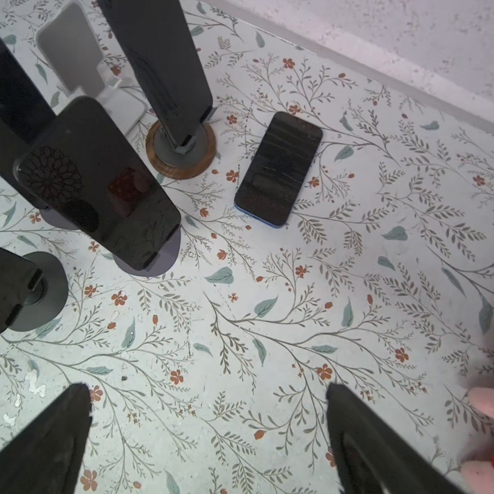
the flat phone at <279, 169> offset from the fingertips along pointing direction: 0.30 m.
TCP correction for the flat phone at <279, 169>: 0.10 m right, 0.00 m up.
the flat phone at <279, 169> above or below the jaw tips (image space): Above.
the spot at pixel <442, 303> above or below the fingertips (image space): Above.
